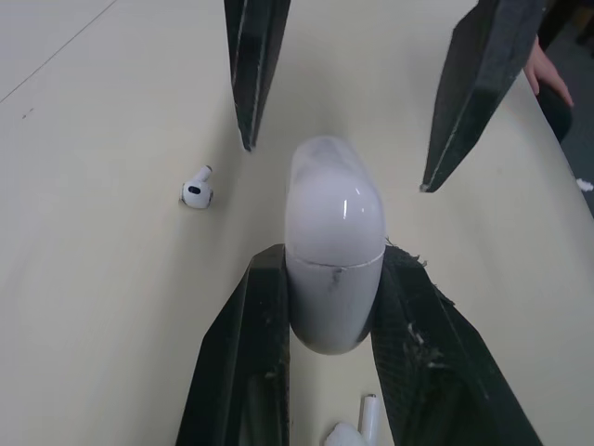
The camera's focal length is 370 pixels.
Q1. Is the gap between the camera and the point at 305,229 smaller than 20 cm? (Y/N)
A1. Y

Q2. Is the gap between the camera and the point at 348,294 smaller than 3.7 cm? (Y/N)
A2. N

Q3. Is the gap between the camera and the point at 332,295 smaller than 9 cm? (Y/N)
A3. Y

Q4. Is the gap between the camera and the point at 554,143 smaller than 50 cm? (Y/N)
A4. Y

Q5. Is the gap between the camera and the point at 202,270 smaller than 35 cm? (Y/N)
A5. Y

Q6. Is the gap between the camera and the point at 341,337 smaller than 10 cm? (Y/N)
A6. Y

